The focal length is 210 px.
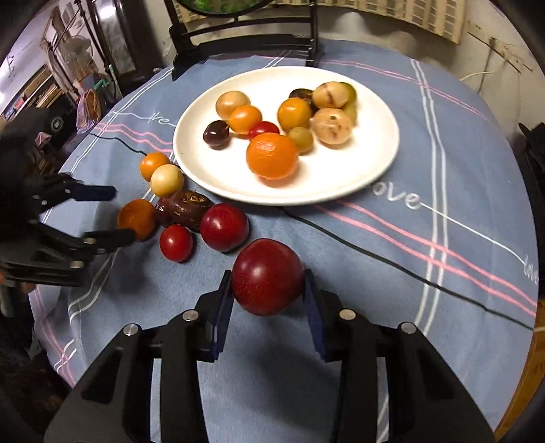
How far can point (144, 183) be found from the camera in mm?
229

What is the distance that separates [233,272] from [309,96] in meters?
0.219

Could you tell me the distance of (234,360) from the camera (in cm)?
13.1

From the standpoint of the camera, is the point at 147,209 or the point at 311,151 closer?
the point at 147,209

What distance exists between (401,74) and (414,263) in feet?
1.193

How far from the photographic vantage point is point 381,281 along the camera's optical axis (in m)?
0.141

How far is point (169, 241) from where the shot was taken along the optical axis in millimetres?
161

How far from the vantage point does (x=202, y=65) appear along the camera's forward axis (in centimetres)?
39.6

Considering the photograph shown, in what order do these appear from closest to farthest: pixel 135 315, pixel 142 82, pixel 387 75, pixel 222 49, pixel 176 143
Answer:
1. pixel 135 315
2. pixel 176 143
3. pixel 387 75
4. pixel 222 49
5. pixel 142 82

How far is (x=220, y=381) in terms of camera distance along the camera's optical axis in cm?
12.3

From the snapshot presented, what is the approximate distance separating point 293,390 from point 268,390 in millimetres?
18

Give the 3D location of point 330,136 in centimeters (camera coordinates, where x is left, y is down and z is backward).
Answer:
(-6.0, -8.5, -18.9)

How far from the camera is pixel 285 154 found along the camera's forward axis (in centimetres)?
16.1

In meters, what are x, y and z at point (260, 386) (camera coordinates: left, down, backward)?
(0.007, 0.120, -0.119)

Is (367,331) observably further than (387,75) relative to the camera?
No

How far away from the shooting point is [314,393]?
0.364 feet

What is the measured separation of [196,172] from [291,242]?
0.108 metres

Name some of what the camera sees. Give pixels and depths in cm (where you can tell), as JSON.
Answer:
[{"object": "loose orange", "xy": [136, 218], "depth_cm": 17.2}, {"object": "small tomato", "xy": [176, 242], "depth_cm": 16.1}, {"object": "round picture screen", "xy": [245, 37]}, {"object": "white plate", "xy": [340, 177], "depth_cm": 18.5}, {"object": "big dark red fruit", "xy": [267, 276], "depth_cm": 9.6}]
